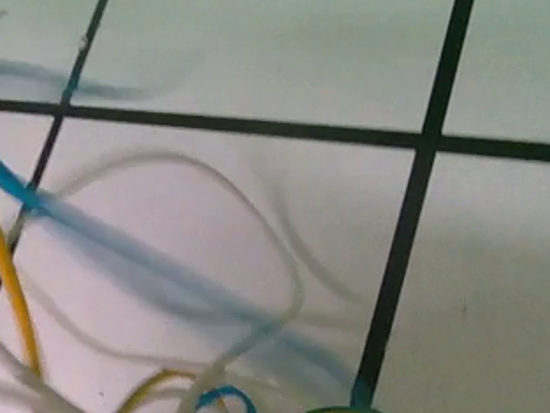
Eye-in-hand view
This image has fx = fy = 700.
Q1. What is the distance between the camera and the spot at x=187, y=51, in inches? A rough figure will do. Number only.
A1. 7

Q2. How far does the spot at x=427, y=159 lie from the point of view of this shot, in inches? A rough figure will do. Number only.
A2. 5

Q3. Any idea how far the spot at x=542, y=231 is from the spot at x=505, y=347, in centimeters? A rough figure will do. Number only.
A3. 2

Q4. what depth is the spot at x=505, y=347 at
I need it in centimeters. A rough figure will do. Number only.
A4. 12

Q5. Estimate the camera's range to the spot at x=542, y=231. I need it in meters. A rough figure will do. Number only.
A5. 0.12

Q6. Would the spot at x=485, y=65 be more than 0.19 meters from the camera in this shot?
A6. No.

